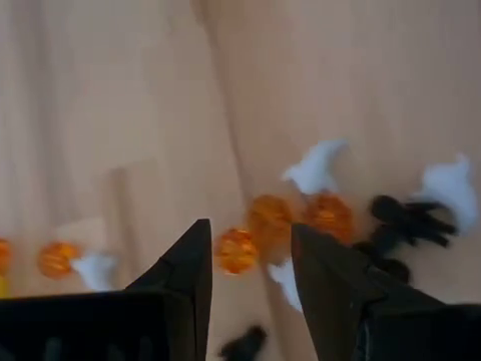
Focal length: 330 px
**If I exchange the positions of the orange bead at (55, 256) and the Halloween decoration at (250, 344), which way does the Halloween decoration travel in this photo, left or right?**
Left

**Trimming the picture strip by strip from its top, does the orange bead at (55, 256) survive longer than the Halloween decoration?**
No

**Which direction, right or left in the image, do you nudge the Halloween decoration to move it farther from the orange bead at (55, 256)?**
Right

